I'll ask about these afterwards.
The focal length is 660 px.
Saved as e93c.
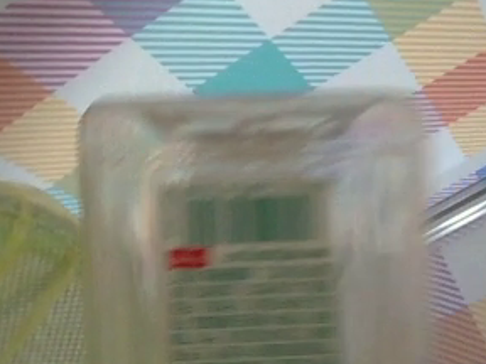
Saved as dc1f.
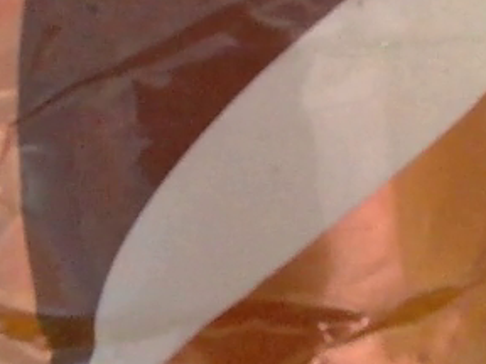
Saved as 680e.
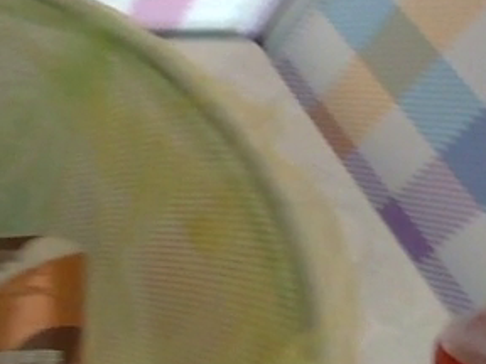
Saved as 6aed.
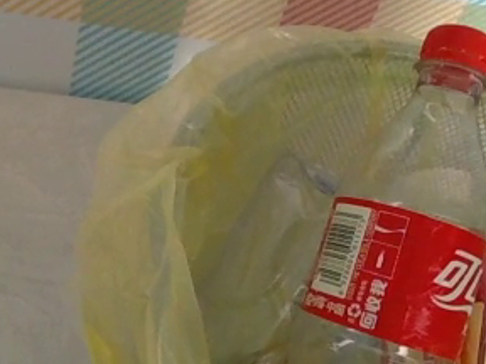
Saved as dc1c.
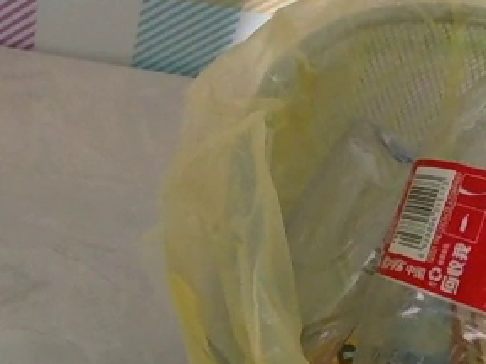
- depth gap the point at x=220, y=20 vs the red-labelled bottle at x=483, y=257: 38 cm
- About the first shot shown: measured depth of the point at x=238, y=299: 10 cm
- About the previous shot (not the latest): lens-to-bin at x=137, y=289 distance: 17 cm
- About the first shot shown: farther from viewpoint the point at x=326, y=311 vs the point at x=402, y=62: The point at x=402, y=62
